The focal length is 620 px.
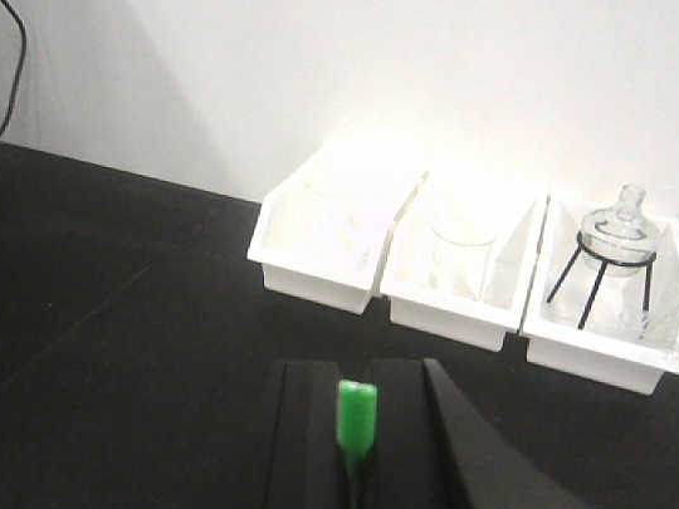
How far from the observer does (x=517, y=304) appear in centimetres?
64.1

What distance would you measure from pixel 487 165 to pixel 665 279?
256 millimetres

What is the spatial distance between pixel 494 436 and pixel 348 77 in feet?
2.53

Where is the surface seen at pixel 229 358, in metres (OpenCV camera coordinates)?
(-0.115, 0.109, 0.653)

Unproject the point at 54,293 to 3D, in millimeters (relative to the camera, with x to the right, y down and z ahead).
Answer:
(-328, 45, 728)

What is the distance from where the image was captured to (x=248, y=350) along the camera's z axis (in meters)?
0.67

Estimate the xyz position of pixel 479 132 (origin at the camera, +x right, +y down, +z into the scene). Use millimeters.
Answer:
(180, -157, 793)

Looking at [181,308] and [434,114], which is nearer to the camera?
[181,308]

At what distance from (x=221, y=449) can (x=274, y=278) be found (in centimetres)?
24.3

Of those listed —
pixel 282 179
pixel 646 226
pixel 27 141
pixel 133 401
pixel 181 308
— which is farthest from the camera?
pixel 27 141

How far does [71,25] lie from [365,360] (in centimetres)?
67.5

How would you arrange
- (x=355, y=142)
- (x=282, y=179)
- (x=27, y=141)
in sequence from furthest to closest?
1. (x=27, y=141)
2. (x=282, y=179)
3. (x=355, y=142)

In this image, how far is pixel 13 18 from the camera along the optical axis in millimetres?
959

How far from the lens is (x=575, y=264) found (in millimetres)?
685

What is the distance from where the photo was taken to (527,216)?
78.3 cm

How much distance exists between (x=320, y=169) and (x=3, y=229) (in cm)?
42.8

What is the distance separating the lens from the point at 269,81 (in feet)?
2.82

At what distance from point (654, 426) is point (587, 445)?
0.08 m

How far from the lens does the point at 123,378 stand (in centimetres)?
61.9

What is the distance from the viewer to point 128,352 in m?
0.65

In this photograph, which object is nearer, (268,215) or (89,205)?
(268,215)

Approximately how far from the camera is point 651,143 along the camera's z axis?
0.73m

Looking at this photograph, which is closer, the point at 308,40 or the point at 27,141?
the point at 308,40
